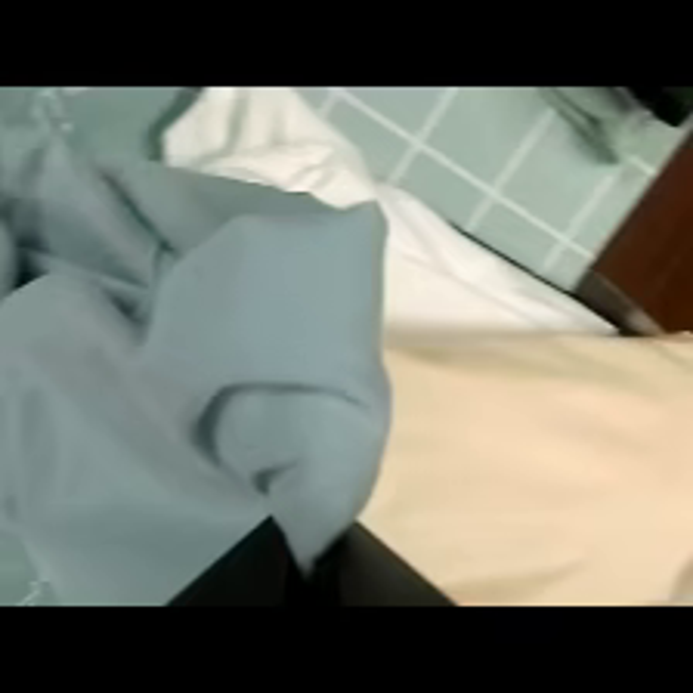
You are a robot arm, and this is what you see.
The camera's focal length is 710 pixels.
- Estimate the distance from the camera to the point at <283, 131>.
- About 38.9 centimeters.
- From the camera, how far is the point at <270, 177>?
- Looks like 38.5 centimeters.
- Give me the range from the camera to the point at <617, 546>.
- I'd say 45.6 centimeters.
- distance from camera to the point at <524, 521>?
- Maybe 43.7 centimeters.
- Tell me the distance between the camera and the point at <561, 338>.
- Roughly 44.7 centimeters.
- Estimate the camera's range to the point at <564, 403>.
- It's 43.3 centimeters away.
- From the camera, how far is the point at <573, 252>?
- Looks like 43.3 centimeters.
